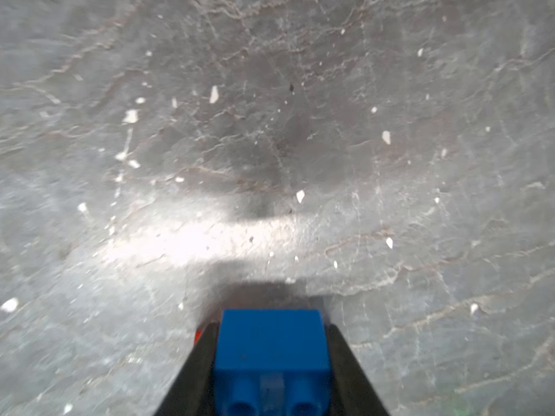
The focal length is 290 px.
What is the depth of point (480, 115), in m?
0.144
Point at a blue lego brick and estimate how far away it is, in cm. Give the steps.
Location: (273, 367)
Opposite edges: (213, 368), (330, 368)
Size in the image = 330 - 213 = 117 px
True size ~ 2.8 cm
Distance = focal length * true size / size in the image = 290 * 2.8 / 117 = 6.9 cm
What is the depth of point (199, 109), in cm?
12.7
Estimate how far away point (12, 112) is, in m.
0.119
